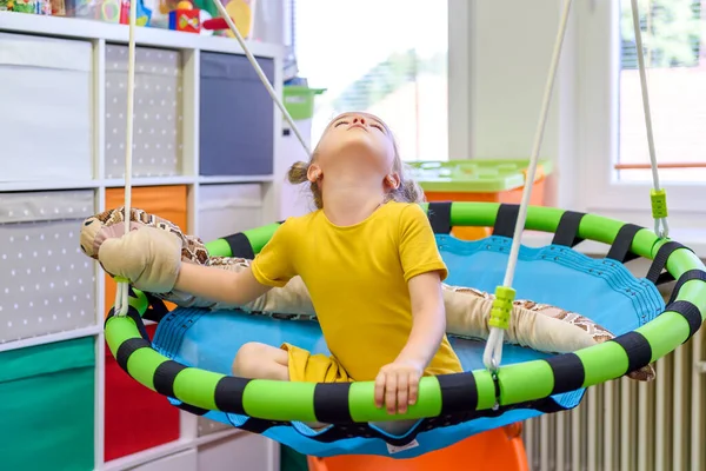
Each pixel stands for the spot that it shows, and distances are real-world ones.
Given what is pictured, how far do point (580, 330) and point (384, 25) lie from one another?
1454 millimetres

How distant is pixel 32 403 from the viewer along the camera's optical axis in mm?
1704

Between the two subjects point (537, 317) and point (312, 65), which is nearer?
point (537, 317)

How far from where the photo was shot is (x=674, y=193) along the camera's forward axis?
2.14m

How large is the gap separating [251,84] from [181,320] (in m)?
0.77

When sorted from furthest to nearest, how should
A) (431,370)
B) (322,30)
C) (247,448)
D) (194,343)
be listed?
(322,30) → (247,448) → (194,343) → (431,370)

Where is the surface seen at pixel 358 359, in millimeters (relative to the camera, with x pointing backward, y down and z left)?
(-1200, 166, -7)

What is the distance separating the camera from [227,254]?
5.49ft

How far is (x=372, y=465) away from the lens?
154 cm

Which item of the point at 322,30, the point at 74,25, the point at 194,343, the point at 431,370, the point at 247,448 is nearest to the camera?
the point at 431,370

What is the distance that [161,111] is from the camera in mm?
1889

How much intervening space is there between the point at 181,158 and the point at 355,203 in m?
0.82

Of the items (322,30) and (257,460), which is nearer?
(257,460)

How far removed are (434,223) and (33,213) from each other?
77 centimetres

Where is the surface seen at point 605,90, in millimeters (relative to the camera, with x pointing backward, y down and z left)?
(-2209, -357, -620)

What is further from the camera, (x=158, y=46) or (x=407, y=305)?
(x=158, y=46)

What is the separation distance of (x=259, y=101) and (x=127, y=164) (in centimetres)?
89

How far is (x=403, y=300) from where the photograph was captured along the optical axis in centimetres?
119

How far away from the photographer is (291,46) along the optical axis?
8.37 feet

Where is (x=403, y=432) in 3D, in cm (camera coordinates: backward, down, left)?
(-105, 23, -6)

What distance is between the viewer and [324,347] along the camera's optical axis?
1.48 meters

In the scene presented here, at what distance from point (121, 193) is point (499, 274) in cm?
77

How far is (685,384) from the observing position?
6.26ft
